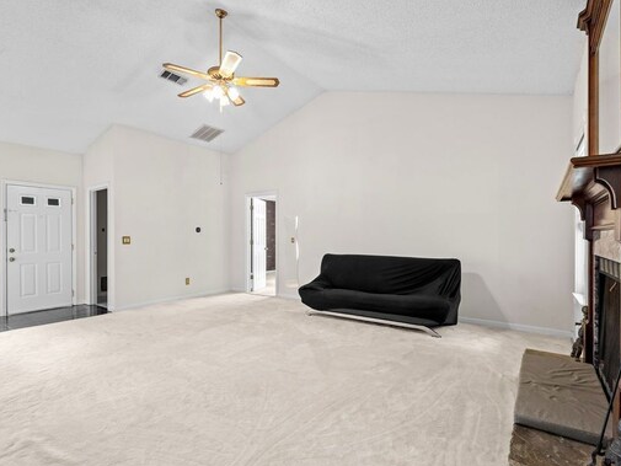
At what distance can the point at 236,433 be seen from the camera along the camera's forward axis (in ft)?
6.92

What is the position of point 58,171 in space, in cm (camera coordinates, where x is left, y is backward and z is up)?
(398, -570, 97)

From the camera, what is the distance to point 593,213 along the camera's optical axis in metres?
2.31

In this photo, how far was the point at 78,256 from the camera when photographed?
19.4 feet

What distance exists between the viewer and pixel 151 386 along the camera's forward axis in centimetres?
270

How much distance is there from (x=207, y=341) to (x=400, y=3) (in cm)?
352

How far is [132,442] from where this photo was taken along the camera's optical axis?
1.99m

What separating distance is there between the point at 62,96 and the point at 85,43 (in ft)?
3.66

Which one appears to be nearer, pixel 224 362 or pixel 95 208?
pixel 224 362

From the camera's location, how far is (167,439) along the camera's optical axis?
6.64 feet

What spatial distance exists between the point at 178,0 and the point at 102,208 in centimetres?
463

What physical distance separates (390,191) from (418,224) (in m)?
0.62

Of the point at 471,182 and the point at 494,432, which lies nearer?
the point at 494,432

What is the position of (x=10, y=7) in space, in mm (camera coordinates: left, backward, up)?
(2606, -3138, 1952)

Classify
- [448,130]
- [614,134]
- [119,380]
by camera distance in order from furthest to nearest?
[448,130] > [119,380] > [614,134]

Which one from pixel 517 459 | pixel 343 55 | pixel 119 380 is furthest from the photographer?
pixel 343 55

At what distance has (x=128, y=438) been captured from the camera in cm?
202

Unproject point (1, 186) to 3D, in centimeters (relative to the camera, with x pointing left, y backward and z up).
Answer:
(435, -503, 66)

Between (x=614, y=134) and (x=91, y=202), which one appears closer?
(x=614, y=134)

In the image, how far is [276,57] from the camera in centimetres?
471

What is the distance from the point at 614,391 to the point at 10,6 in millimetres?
4841

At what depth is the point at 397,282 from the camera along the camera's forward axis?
197 inches

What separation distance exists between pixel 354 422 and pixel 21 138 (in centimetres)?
579
